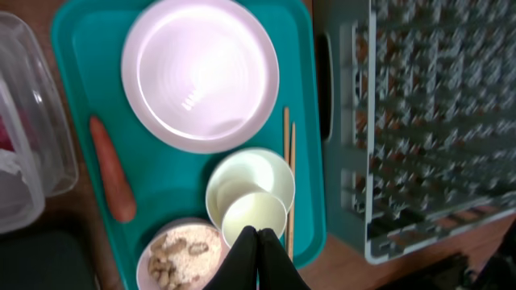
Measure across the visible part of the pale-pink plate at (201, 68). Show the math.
Actual span ≈ 18.5 cm
Edge pixels: (122, 76), (278, 76)
Span in the image = 278 − 122 = 156 px
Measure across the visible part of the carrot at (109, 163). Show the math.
Actual span ≈ 12.5 cm
Edge pixels: (97, 118), (126, 221)
Span in the image = √((126 − 97)² + (221 − 118)²) = 107 px
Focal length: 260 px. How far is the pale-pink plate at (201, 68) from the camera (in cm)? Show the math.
Depth = focal length × actual span / span in the image = 260 × 18.5 / 156 = 30.8 cm
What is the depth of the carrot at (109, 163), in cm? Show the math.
Depth = focal length × actual span / span in the image = 260 × 12.5 / 107 = 30.4 cm
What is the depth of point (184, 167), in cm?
34.4
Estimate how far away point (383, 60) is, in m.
0.404
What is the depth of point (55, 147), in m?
0.287
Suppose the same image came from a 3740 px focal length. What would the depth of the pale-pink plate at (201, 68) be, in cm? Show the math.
Depth = focal length × actual span / span in the image = 3740 × 18.5 / 156 = 443.5 cm
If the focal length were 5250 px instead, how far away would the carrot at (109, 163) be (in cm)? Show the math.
Depth = focal length × actual span / span in the image = 5250 × 12.5 / 107 = 613.3 cm
